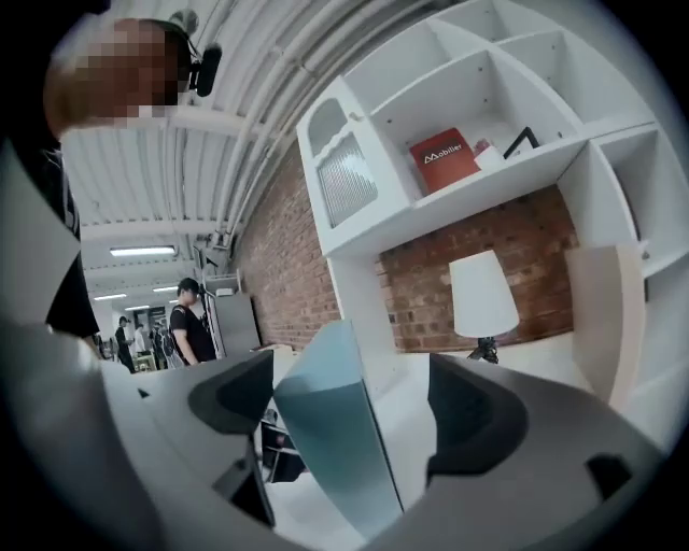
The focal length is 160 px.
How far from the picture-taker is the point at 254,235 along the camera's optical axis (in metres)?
1.969

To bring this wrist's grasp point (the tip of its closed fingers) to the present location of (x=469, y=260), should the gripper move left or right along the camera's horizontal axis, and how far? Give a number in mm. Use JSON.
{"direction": "right", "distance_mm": 269}

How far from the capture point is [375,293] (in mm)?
629

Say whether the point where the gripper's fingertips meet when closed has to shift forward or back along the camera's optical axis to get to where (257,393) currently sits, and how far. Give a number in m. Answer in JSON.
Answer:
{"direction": "back", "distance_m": 0.047}

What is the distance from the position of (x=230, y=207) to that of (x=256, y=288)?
1335 mm

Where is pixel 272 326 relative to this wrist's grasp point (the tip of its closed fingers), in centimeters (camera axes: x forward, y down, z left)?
(163.6, 54.9, 86.1)

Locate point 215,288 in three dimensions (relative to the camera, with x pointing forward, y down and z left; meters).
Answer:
(2.281, 0.238, 2.206)

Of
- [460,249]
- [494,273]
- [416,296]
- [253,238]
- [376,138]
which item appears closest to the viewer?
[494,273]

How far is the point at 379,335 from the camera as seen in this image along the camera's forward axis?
577 mm

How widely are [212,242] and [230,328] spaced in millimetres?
1840

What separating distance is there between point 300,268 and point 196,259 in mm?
3153

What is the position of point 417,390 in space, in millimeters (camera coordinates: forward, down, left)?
(454, 387, -232)

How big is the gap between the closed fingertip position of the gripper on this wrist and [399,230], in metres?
0.403

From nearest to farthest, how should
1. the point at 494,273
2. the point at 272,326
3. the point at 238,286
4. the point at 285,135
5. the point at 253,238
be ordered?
the point at 494,273 → the point at 285,135 → the point at 272,326 → the point at 253,238 → the point at 238,286

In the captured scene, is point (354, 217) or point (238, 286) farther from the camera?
point (238, 286)

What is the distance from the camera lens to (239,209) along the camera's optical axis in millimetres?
1860

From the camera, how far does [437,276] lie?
571 mm

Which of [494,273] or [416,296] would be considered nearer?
[494,273]

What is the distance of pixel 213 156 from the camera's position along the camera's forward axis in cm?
127.3

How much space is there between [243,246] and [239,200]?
918 mm

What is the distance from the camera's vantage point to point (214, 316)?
171.6cm

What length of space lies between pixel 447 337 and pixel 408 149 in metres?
0.729

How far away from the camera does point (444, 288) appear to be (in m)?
0.556

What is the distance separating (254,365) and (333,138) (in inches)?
23.56

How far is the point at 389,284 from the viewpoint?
2.358ft

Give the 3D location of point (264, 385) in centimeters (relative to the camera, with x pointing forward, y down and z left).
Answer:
(6.6, 5.5, 4.1)

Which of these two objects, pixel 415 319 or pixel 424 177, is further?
pixel 415 319
